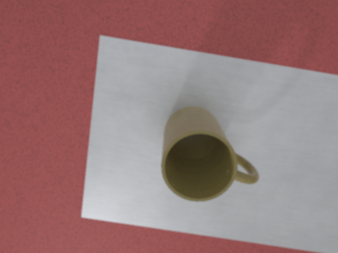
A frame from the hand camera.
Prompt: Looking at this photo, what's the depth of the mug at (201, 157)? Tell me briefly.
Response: The scene depth at the mug at (201, 157) is 15.5 inches.

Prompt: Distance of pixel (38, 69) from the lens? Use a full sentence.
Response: In this image, the depth of pixel (38, 69) is roughly 14.7 inches.

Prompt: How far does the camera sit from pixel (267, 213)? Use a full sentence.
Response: The distance from the camera to pixel (267, 213) comes out to 16.4 inches.

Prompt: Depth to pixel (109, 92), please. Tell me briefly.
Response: The camera sees pixel (109, 92) at a depth of 14.9 inches.

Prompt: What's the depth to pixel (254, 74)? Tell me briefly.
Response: Looking through the camera, pixel (254, 74) is about 14.6 inches away.

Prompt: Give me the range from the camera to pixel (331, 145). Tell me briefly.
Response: From the lens, pixel (331, 145) is about 15.5 inches away.

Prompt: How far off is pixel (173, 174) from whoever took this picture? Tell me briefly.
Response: Judging by eye, pixel (173, 174) is 12.8 inches from the camera.

